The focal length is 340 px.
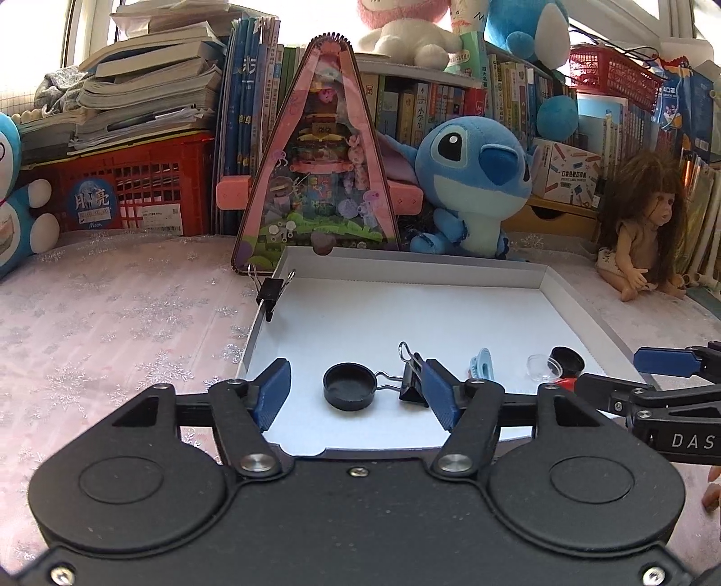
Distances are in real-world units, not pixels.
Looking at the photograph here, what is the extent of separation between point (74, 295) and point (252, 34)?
0.36 meters

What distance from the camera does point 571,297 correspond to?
0.994ft

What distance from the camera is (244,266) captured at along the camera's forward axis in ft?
1.10

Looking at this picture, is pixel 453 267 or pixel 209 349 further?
pixel 453 267

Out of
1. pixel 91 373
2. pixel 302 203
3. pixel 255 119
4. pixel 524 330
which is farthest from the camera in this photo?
pixel 255 119

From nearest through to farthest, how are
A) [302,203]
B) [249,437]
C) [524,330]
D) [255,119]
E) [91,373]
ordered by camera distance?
[249,437] → [91,373] → [524,330] → [302,203] → [255,119]

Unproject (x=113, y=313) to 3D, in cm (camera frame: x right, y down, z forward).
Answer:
(-22.1, 2.7, 24.5)

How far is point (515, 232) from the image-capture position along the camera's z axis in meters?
0.46

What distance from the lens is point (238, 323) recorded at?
0.26m

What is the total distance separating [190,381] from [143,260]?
0.21m

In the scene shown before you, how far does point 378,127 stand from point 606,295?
400 millimetres

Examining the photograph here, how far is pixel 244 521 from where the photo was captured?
0.142ft

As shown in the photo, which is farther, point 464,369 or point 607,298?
point 607,298

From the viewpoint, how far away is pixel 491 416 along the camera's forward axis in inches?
3.04

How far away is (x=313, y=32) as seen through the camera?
46.4cm

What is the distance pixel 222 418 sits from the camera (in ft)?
0.25

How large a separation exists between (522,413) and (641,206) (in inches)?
19.94

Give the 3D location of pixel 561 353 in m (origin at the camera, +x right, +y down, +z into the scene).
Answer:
(0.172, 0.059, 0.245)

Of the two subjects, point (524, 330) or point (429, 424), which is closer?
point (429, 424)

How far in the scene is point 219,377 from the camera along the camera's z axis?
0.21m

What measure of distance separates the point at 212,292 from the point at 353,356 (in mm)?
150

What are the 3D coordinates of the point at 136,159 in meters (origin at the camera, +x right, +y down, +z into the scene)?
(-0.284, -0.160, 0.340)

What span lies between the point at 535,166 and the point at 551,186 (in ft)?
0.19
